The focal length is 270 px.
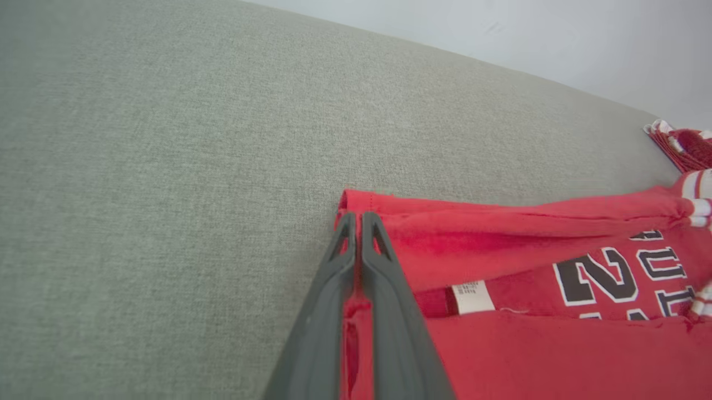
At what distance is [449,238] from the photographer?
15.2 centimetres

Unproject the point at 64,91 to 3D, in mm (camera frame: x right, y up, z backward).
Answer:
(-173, 61, -152)

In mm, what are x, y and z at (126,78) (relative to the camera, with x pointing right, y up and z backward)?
(-145, 74, -167)

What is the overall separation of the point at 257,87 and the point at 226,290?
0.136 meters

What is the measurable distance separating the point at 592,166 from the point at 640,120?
25.8 cm

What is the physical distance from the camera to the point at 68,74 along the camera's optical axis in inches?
6.30

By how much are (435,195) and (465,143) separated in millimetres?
65

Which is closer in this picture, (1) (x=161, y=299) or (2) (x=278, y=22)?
(1) (x=161, y=299)

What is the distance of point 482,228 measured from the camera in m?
0.153

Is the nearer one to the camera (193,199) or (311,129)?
(193,199)

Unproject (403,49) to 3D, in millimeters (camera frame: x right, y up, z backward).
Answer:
(53, 154, -286)

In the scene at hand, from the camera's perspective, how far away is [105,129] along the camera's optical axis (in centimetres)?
14.4

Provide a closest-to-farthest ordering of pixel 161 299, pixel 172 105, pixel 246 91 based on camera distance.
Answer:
pixel 161 299 → pixel 172 105 → pixel 246 91

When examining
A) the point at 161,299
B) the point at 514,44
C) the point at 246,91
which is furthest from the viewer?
the point at 514,44

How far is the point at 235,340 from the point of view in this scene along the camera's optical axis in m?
0.111

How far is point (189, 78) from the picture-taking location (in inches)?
7.02

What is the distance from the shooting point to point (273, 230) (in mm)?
136

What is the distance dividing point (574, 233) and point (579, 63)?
567 mm

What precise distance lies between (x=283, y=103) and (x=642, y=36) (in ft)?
2.402

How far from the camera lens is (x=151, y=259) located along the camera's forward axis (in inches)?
4.62

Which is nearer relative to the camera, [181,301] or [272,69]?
[181,301]

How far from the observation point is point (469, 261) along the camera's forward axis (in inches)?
5.94

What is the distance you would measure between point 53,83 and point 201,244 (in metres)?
0.148
